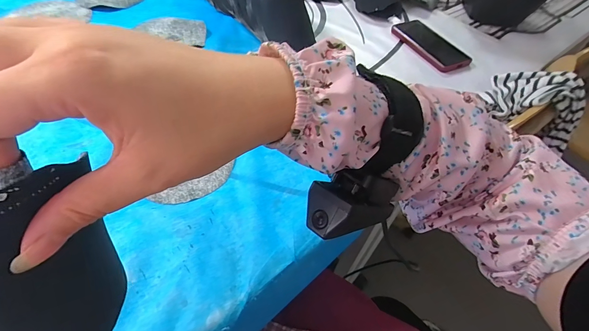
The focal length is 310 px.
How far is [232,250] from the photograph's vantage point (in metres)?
0.351

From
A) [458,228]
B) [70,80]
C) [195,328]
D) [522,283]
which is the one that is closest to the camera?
[70,80]

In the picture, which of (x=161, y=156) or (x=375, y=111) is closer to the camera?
(x=161, y=156)

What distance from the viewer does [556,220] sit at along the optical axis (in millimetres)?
187

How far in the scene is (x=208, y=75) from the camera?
5.10 inches

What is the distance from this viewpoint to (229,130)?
0.134 meters

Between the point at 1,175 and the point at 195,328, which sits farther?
the point at 195,328

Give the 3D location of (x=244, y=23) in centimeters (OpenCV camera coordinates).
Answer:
(-9.8, -28.0, 62.0)

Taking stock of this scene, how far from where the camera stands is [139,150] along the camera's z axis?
0.124 m

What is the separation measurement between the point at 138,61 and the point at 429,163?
0.176 m

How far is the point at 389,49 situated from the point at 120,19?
1.730 ft

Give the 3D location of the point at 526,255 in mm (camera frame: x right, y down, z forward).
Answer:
(146, 56, 197)

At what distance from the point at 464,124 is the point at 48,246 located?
0.232 m

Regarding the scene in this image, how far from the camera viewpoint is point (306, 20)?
591 millimetres

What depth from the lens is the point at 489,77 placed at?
52.7cm

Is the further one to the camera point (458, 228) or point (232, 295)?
point (232, 295)

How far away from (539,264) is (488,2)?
634 millimetres

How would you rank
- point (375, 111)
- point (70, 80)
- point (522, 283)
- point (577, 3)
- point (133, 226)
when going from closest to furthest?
point (70, 80)
point (375, 111)
point (522, 283)
point (133, 226)
point (577, 3)

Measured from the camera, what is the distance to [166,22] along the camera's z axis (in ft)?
1.996

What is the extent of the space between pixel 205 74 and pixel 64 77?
1.87 inches

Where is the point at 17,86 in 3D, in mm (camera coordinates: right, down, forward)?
(-89, -25, 101)

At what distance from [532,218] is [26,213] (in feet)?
0.872

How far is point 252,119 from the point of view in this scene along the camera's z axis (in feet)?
0.450
